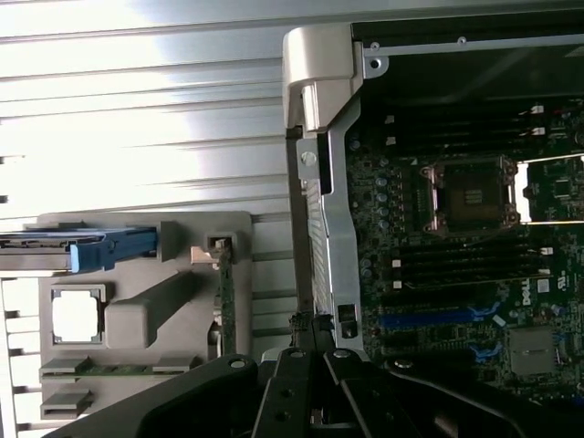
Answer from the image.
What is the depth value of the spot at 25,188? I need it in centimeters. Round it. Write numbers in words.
thirty-seven centimetres
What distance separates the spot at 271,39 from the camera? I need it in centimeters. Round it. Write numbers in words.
thirty-six centimetres
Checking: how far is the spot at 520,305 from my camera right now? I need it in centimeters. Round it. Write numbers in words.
thirty-six centimetres
